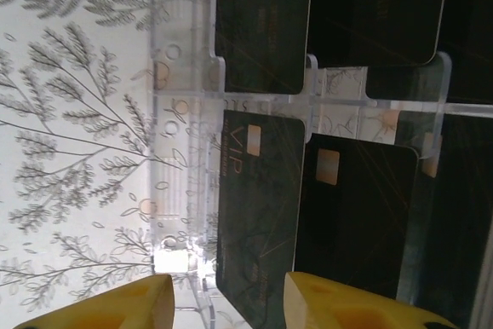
Q1. to point at the black credit card at column 377, row 6 how must the gripper move in left right and up down
A rough figure will do.
A1. Correction is 2 in to the right and 3 in up.

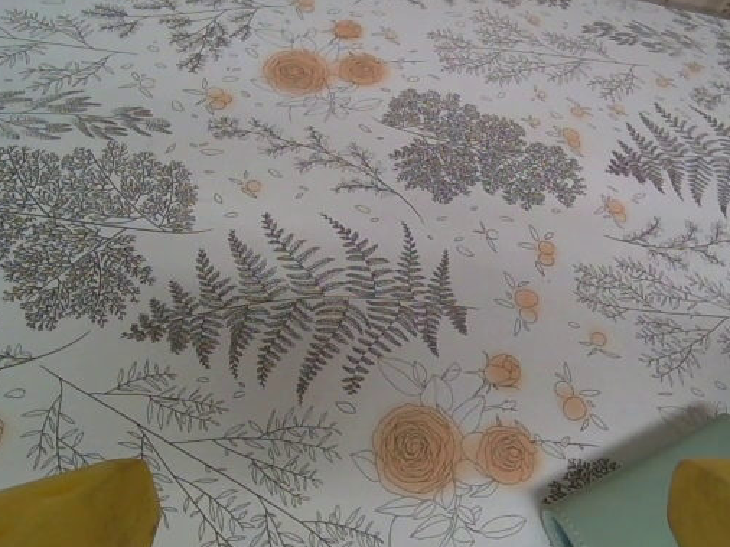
Q2. to point at the green card holder at column 609, row 533 how must the gripper move in left right and up down
A rough figure will do.
A2. Correction is 3 in to the right and 5 in down.

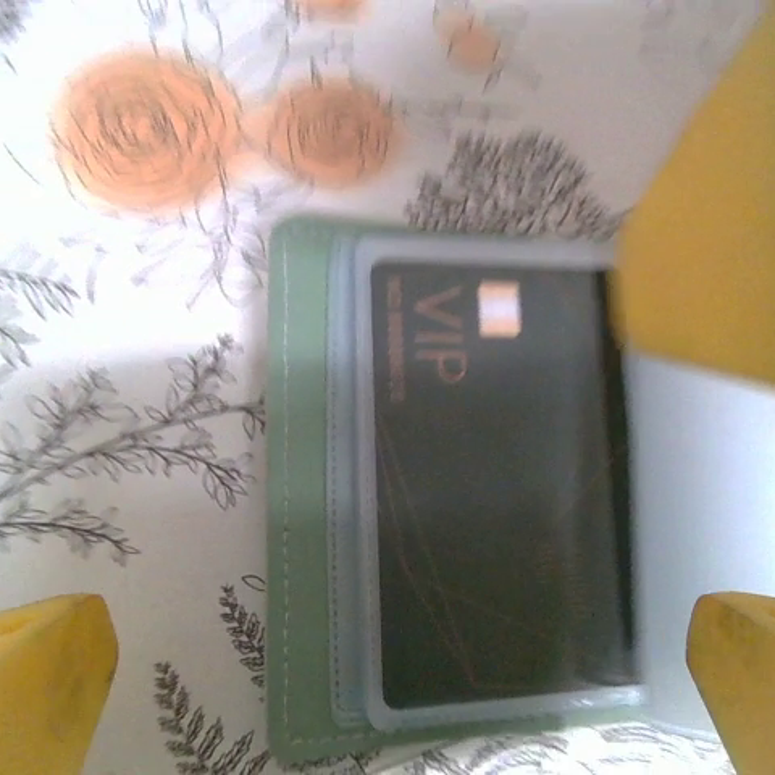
Q3. to point at the sage-green card holder at column 318, row 654 how must the gripper move in left right and up down
A rough figure will do.
A3. Correction is 1 in to the left and 1 in down.

